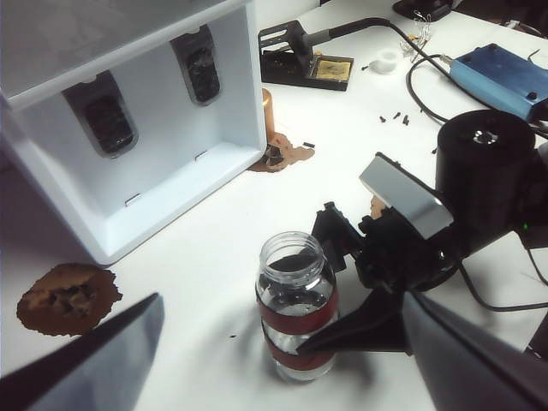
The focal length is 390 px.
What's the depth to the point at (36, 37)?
about 251 mm

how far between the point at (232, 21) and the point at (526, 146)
about 280 mm

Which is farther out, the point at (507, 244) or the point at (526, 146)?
the point at (507, 244)

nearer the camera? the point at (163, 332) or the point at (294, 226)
the point at (163, 332)

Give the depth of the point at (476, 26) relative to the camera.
about 728 mm

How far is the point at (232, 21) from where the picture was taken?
about 377 mm

